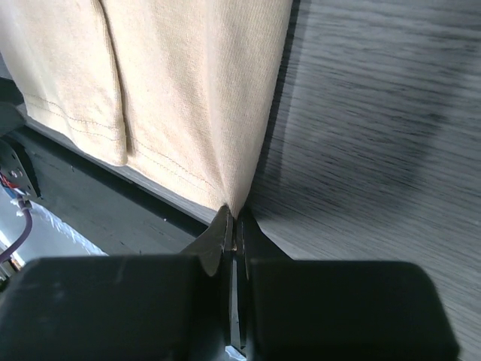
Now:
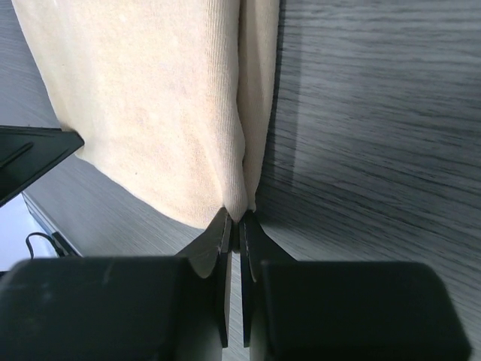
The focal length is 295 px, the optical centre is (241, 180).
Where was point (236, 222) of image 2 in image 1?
moved
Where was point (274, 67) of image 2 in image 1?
moved
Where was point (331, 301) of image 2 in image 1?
on the gripper
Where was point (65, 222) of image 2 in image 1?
out of view
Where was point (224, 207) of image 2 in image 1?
moved
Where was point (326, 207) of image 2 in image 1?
moved
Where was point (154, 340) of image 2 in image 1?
on the gripper
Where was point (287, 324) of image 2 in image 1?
on the gripper
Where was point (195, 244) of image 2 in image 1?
on the gripper
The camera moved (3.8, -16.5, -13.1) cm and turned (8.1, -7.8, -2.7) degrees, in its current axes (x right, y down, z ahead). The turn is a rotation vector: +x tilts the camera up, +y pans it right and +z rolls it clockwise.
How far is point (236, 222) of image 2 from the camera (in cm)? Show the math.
Match in image 1: it moved, so can't triangulate
Depth by eye ~ 13.6 cm
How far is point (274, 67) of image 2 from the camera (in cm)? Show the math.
Match in image 1: it moved, so can't triangulate
Depth by eye ~ 10.9 cm
